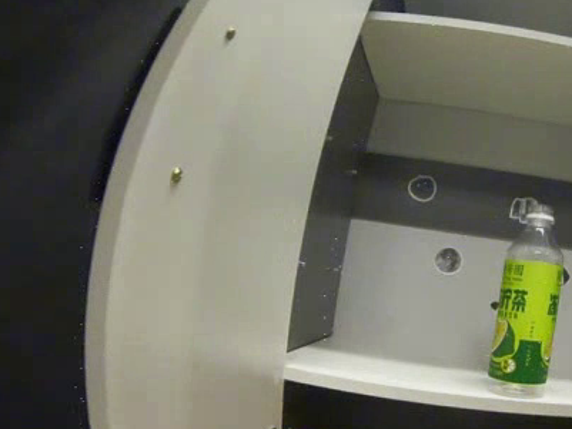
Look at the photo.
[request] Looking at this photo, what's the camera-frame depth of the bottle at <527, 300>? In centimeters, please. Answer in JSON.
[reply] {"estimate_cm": 36.5}
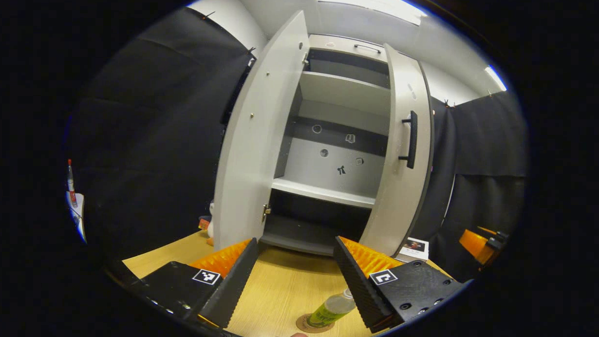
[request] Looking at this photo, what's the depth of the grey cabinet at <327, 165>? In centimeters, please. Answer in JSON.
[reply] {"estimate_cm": 68.8}
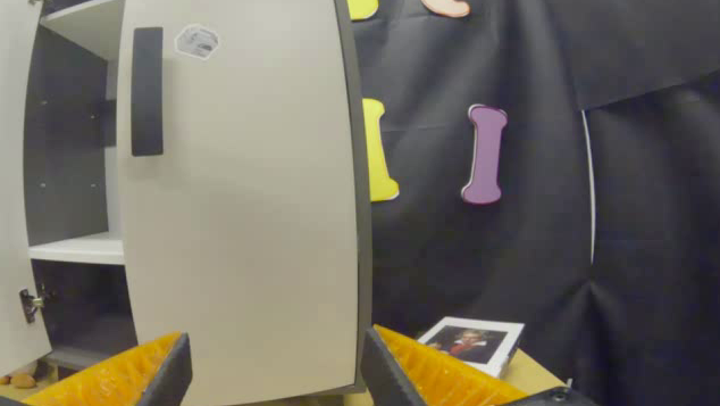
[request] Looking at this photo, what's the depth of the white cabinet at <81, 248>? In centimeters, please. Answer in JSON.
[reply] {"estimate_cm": 42.9}
